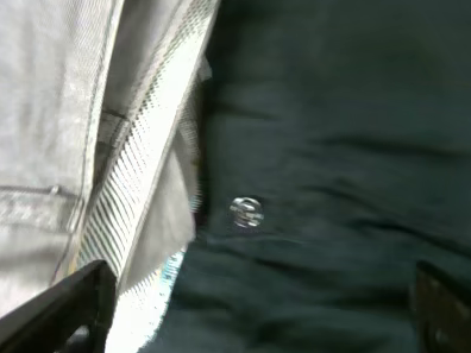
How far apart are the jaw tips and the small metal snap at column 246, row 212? My estimate: 11.2 centimeters.
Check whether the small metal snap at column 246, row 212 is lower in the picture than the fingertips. No.
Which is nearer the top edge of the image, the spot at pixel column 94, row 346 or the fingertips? The fingertips are nearer the top of the image than the spot at pixel column 94, row 346.
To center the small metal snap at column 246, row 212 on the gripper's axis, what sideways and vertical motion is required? Move the gripper 0.9 centimeters left and 5.2 centimeters down.
